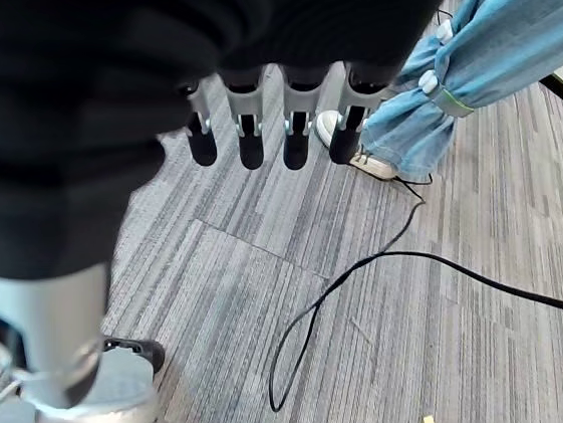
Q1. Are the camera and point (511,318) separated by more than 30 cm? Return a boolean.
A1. true

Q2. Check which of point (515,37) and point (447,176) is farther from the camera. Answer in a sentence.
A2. I'd go with point (447,176).

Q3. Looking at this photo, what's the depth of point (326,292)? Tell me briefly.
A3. Looks like 69.3 cm.

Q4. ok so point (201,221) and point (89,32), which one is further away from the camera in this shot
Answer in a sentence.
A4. Point (201,221) is deeper.

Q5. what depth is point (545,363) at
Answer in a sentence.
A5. The depth is 78.8 cm.

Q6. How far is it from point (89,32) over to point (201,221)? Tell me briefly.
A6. Best guess: 65.5 cm.

